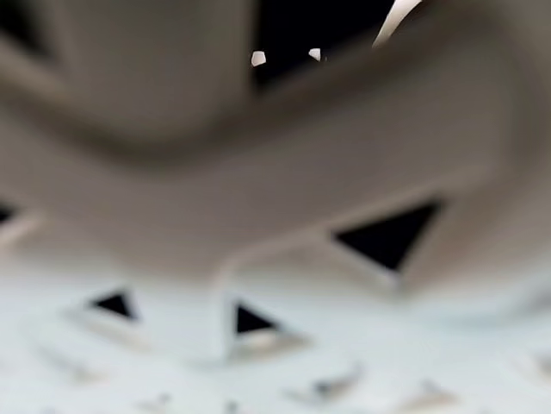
[request] Tell me the distance from the camera to pixel (298, 97). I need it in meters. Just the number.
[reply] 0.07
[request] Now find how far pixel (71, 379) is from pixel (411, 113). I need it in meters. Just the number.
[reply] 0.12
[request] distance between pixel (374, 293) and pixel (242, 359) in meters? Just the number.
[reply] 0.04
[request] Measure how far pixel (546, 179) and pixel (280, 354) are from each other. I need it in meters. Just the number.
[reply] 0.08
